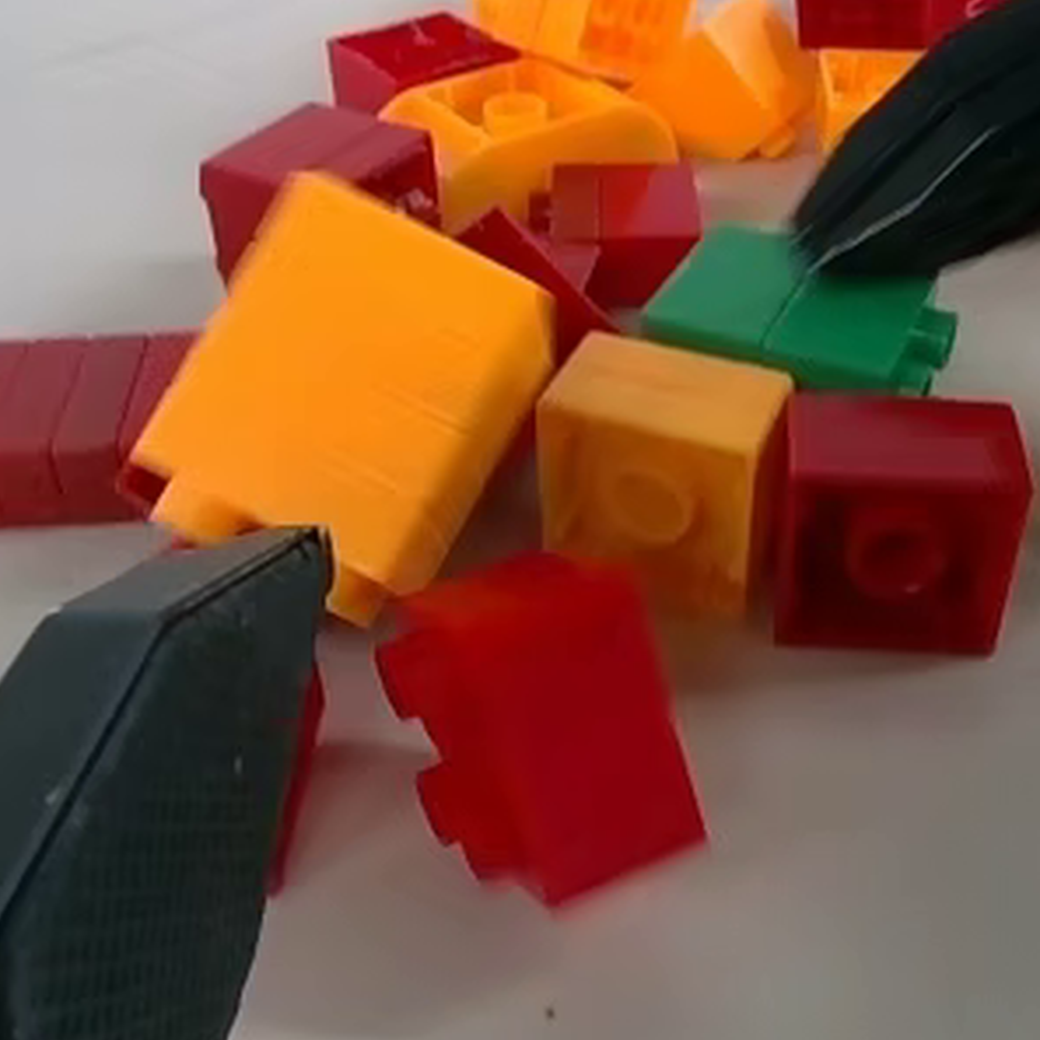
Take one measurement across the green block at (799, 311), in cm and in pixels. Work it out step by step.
Actual span ≈ 4.3 cm
Edge pixels: (678, 272), (948, 359)
Span in pixels = √((948 - 678)² + (359 - 272)²) = 284 px
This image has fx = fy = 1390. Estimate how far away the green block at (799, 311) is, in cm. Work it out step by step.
Distance = focal length × actual span / span in pixels = 1390 × 4.3 / 284 = 21.0 cm
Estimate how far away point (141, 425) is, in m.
0.195
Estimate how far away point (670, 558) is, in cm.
18.8
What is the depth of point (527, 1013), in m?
0.147
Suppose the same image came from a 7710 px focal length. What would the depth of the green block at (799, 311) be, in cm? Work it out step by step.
Distance = focal length × actual span / span in pixels = 7710 × 4.3 / 284 = 116.7 cm
